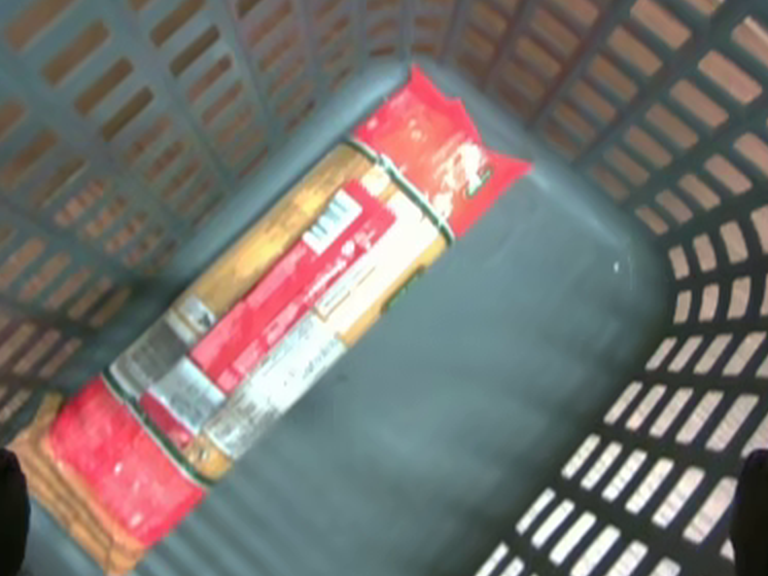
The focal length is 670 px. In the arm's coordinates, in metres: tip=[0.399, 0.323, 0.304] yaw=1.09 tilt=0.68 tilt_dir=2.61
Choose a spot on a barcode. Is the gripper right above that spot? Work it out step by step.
Barcode: at (340, 210)
Spot straight below the gripper: (341, 426)
Error right in the image: about -0.003 m
Error up in the image: about 0.110 m
Image right, in the arm's axes = (cos(yaw), sin(yaw)) = (cos(1.09), sin(1.09)) = (0.462, 0.887)
Image up, in the arm's axes = (-sin(yaw), cos(yaw)) = (-0.887, 0.462)
Move = error right * image right + error up * image up = -0.003 * (0.462, 0.887) + 0.110 * (-0.887, 0.462) = (-0.099, 0.048) m
New position = tip + move = (0.399, 0.323) + (-0.099, 0.048) = (0.300, 0.371) m
Length of the move = sqrt((-0.099)^2 + 0.048^2) = 0.110 m
Lined up (within 0.02 m)? 0.110 >= 0.02, so no
